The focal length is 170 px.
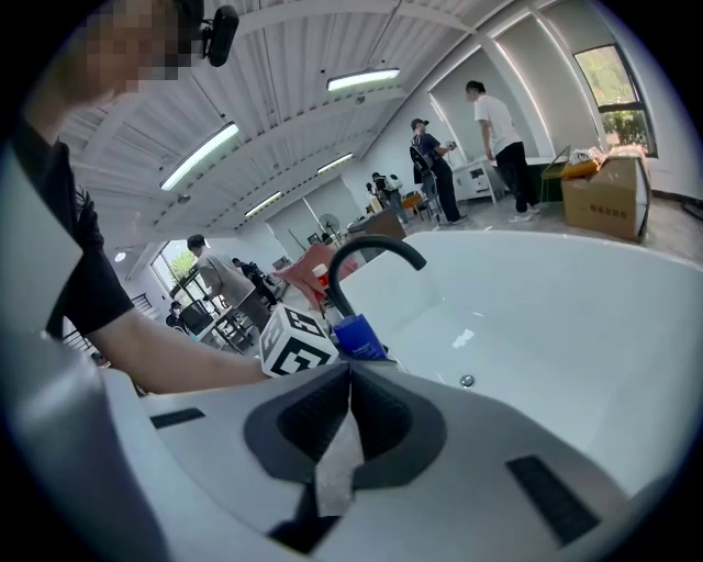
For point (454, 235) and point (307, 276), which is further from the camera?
point (307, 276)

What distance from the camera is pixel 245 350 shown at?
2500 mm

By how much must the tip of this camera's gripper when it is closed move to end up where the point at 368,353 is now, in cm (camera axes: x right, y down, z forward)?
(2.9, 6.1, 13.6)

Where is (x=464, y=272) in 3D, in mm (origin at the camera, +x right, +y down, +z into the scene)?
(602, -41, 810)

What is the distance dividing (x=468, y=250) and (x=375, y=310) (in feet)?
2.093

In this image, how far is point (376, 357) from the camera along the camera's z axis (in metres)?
0.247

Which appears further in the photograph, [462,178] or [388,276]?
[462,178]

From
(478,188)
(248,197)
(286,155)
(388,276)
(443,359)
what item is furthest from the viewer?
(248,197)

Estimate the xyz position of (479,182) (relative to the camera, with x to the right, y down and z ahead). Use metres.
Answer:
(2.274, -1.778, 2.317)

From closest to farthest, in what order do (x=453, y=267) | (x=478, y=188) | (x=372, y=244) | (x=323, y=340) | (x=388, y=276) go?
(x=323, y=340), (x=372, y=244), (x=453, y=267), (x=388, y=276), (x=478, y=188)

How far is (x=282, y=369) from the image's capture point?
170 mm

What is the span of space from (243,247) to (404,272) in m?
5.187

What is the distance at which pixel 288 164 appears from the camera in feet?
11.039

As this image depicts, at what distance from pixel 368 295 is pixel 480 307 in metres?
0.663

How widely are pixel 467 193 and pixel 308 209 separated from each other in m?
4.267

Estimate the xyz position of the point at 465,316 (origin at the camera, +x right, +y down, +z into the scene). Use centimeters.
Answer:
(65.1, 21.5, 85.4)

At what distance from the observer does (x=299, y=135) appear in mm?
2566

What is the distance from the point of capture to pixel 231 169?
2.221m

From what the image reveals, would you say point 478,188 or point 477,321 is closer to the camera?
point 477,321

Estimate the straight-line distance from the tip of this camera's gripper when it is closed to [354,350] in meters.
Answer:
0.144

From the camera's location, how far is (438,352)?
2.558ft

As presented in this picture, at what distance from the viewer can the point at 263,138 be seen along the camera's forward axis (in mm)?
2023

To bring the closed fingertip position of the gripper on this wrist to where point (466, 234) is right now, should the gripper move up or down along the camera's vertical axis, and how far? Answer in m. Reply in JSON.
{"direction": "up", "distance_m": 0.283}

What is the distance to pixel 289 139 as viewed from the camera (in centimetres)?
252.5

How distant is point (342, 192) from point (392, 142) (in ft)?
7.056

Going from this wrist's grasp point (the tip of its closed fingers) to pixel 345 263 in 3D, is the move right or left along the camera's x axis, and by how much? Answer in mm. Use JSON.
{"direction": "left", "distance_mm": 76}

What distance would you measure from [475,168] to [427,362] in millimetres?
3348
